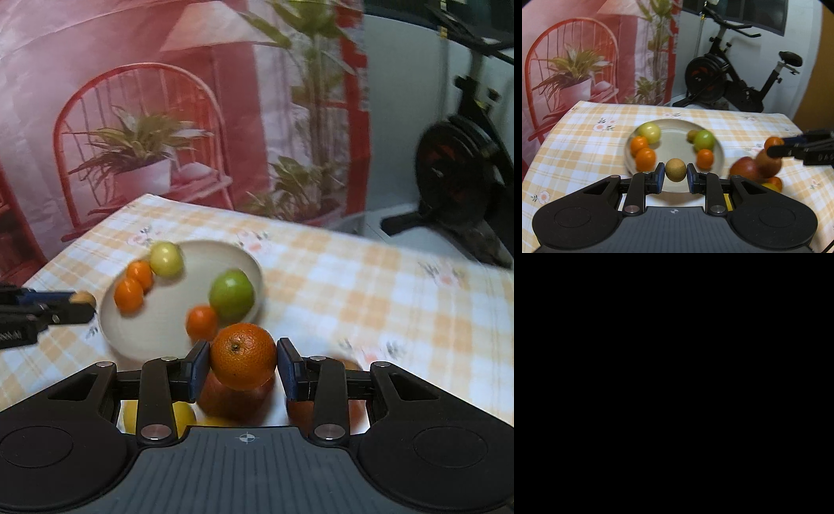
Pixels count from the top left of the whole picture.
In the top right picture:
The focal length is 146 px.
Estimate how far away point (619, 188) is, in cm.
8.9
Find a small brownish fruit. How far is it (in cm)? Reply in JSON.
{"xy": [692, 135], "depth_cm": 32.0}
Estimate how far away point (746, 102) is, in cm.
117.3
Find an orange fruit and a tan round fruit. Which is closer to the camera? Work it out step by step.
Orange fruit: at (773, 142), depth ≈ 18.5 cm
Tan round fruit: at (675, 172), depth ≈ 14.0 cm
Compare the depths: 14.0 < 18.5
Answer: tan round fruit
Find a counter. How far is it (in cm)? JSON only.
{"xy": [580, 140], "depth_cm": 29.8}
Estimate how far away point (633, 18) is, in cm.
49.2
